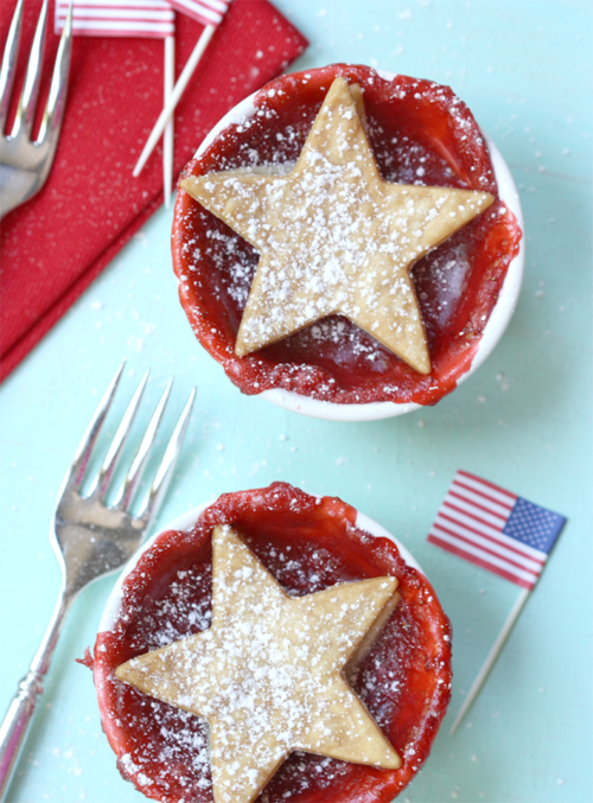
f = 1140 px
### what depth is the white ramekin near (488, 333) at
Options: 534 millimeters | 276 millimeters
276 millimeters

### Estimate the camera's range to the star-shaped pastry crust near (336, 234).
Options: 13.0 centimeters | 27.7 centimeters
27.7 centimeters

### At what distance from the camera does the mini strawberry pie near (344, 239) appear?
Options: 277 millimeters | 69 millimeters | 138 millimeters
277 millimeters

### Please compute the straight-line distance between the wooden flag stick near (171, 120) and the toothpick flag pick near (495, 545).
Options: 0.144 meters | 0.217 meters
0.144 meters

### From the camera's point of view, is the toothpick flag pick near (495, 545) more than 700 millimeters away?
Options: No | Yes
No

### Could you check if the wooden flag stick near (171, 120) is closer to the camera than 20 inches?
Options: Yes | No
Yes

